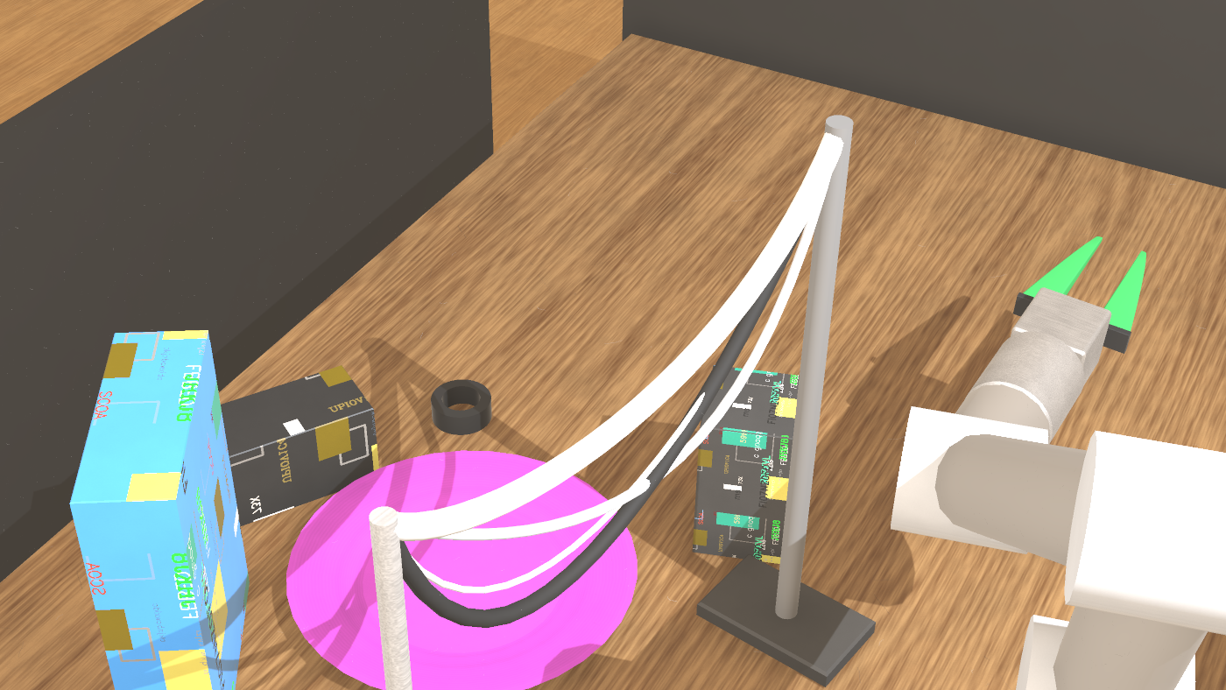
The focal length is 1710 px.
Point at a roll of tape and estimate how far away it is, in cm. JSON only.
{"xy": [461, 418], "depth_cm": 141.1}
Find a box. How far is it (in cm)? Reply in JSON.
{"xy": [162, 517], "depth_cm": 101.5}
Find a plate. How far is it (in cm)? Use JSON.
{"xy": [436, 643], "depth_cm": 123.3}
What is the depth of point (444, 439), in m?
1.42
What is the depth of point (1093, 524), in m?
0.78
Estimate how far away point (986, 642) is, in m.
1.25
